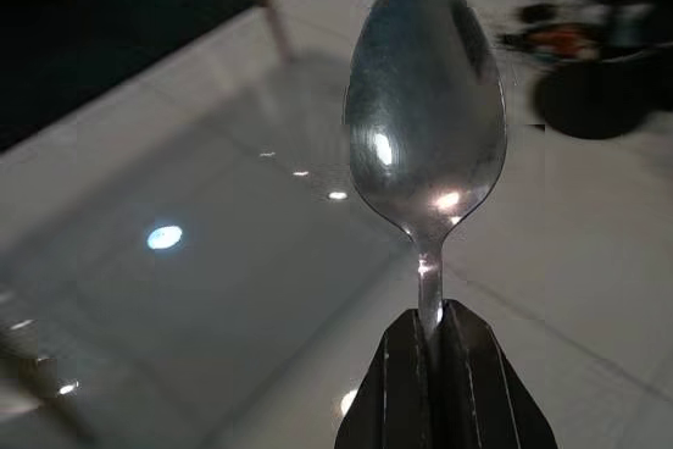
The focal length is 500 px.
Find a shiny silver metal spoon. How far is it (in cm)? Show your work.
Location: (426, 111)
Opposite edges: (351, 169), (503, 153)
Span in pixels = sqrt((503 - 351)**2 + (169 - 153)**2) = 153 px
Real span ~ 4.0 cm
Depth = focal length * real span / span in pixels = 500 * 4.0 / 153 = 13.1 cm
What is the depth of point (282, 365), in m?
0.923
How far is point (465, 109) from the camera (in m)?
0.118
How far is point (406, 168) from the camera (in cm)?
11.9
